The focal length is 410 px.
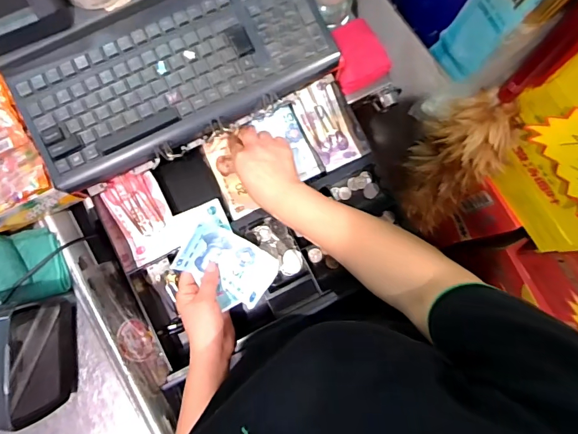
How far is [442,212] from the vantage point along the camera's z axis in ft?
2.677

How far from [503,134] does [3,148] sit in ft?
2.324

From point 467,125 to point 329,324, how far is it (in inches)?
16.82

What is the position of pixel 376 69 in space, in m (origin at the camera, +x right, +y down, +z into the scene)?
(0.133, -0.223, 0.623)

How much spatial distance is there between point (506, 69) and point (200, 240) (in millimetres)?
460

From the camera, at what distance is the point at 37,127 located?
0.495 m

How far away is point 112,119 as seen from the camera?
0.507m

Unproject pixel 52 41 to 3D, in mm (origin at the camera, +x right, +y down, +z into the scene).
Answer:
(-291, -216, 510)

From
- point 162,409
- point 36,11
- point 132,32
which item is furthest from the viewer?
point 162,409

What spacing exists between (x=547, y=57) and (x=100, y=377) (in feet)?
2.402

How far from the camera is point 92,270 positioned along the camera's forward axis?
63.1cm

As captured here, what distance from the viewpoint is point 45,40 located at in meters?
0.508

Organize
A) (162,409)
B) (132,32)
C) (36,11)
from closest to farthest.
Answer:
(36,11) → (132,32) → (162,409)

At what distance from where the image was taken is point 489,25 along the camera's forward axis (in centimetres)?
52.2

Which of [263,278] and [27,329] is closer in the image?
[263,278]

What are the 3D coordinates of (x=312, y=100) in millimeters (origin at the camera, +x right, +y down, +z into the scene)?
(34, -167, 592)

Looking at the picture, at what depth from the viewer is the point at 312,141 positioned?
0.605m

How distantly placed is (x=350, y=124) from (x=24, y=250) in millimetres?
514

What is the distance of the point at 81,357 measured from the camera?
0.610 meters

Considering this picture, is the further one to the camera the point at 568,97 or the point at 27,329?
the point at 27,329

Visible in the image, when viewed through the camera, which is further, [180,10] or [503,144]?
[503,144]

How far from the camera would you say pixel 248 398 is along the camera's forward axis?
1.003 feet

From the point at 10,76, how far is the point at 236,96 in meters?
0.273
